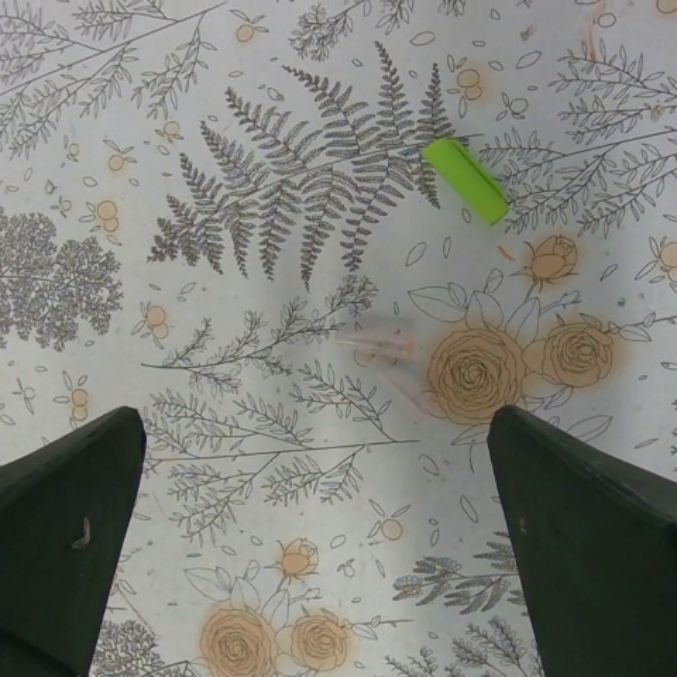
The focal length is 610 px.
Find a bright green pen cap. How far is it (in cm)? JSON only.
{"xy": [447, 154], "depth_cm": 24.8}
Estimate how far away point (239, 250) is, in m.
0.285
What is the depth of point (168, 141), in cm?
29.4
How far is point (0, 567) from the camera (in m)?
0.084
